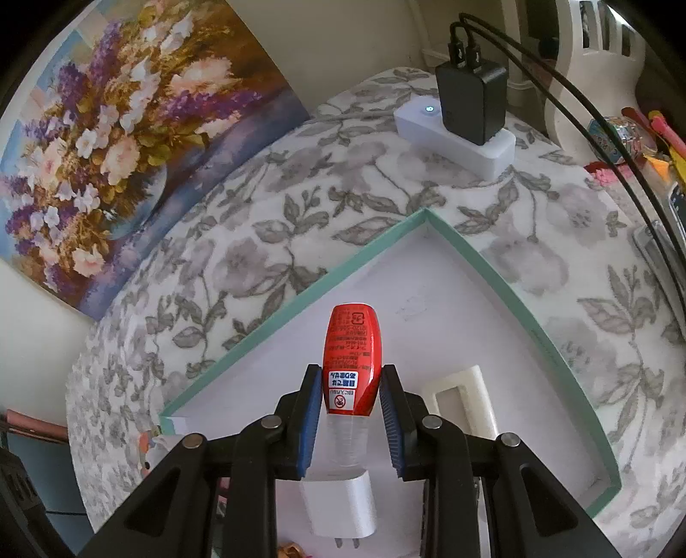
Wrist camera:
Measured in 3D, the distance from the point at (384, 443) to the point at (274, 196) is 25.4 centimetres.
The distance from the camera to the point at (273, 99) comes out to 26.1 centimetres.
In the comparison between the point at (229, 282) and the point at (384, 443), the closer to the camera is the point at (384, 443).
